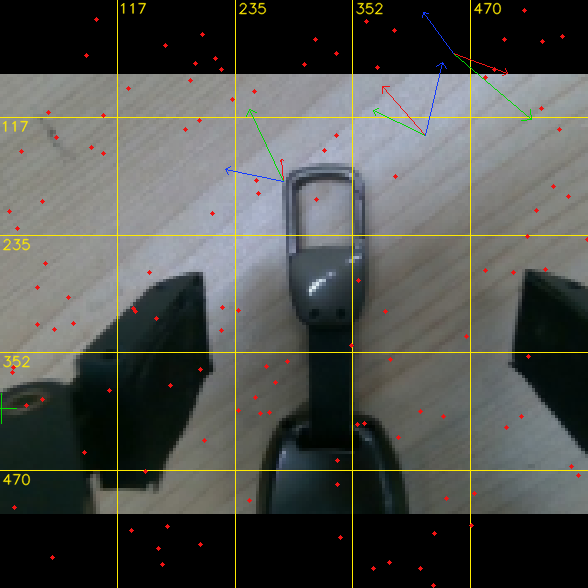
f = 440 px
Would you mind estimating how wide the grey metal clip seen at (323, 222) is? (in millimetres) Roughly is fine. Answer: 21
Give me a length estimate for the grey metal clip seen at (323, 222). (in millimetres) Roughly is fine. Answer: 43
